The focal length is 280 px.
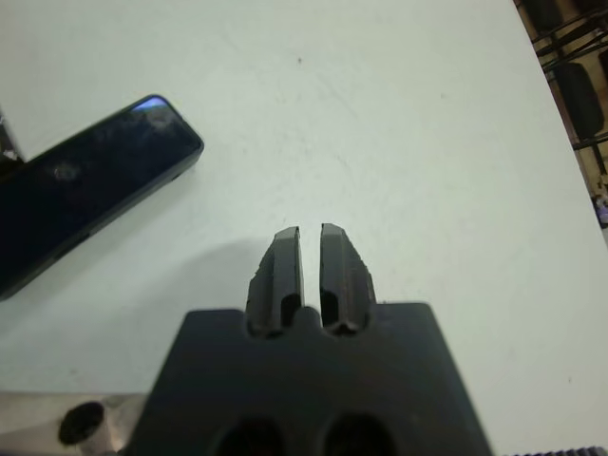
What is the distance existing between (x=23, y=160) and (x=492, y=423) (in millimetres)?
306

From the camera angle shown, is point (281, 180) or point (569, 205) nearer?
point (281, 180)

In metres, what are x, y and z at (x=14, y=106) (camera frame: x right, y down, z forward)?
(-0.113, -0.052, 0.101)

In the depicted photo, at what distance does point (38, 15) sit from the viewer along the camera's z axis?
108mm

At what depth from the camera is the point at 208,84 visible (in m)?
0.141

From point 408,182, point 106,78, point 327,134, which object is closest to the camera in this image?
point 106,78

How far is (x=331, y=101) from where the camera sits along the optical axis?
17.8 cm

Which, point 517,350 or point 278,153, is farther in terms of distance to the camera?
point 517,350

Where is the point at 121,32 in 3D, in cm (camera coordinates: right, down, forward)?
(-8.7, -9.5, 12.4)

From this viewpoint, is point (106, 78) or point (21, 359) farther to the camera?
point (106, 78)

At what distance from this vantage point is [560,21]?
1.507 m

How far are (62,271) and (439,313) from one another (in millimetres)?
208

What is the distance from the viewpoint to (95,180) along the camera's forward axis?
98 mm

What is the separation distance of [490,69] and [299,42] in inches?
9.34

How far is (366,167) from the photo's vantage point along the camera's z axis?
18.4 centimetres

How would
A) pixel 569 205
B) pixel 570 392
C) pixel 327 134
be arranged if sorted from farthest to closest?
pixel 569 205 > pixel 570 392 > pixel 327 134

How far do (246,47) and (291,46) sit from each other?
30mm

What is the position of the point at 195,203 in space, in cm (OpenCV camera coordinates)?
(-5.4, -1.8, 12.9)

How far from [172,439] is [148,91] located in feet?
0.458

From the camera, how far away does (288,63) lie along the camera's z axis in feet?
0.547

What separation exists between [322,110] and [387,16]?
12.1cm

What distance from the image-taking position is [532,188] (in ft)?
0.977

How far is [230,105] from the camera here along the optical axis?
145 millimetres
